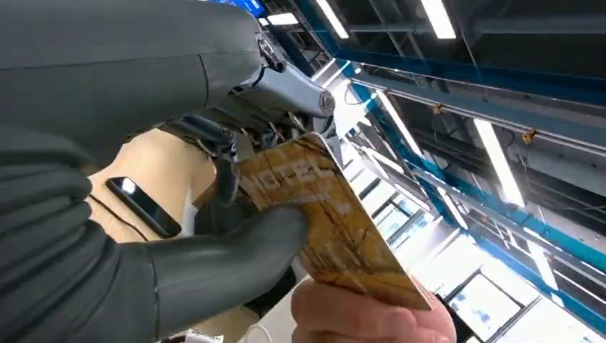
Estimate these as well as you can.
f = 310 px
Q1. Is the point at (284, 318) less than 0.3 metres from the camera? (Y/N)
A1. N

